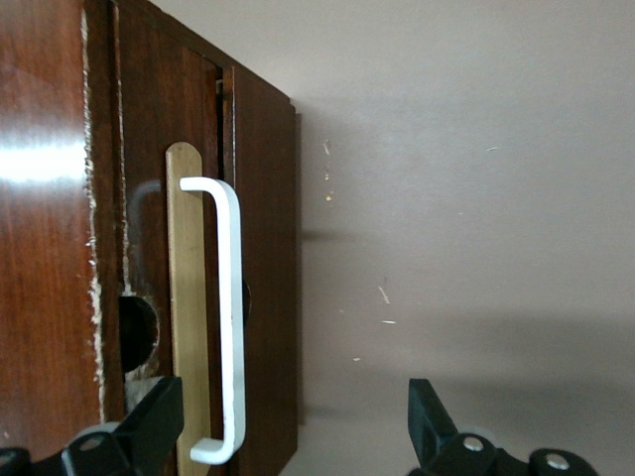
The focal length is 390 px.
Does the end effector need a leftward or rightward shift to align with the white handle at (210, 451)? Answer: Left
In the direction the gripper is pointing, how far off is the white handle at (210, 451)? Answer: About 47mm
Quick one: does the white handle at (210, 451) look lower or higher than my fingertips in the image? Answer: Lower
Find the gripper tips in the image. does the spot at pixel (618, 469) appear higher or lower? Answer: Lower
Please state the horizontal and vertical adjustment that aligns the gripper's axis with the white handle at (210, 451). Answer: 52mm left; 61mm down
